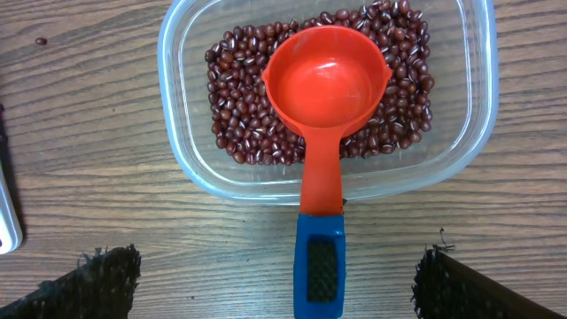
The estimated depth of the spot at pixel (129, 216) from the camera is 235 mm.
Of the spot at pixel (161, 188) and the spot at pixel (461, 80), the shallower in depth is the spot at pixel (461, 80).
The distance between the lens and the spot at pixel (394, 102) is 175 mm.
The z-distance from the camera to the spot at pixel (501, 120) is 198 mm.
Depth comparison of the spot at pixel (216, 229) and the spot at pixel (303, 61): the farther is the spot at pixel (216, 229).
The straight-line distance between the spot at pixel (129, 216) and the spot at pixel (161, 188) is 38 mm.
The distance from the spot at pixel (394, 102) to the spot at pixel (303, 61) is 61 mm.
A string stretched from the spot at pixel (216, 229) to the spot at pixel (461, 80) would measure 211 mm.
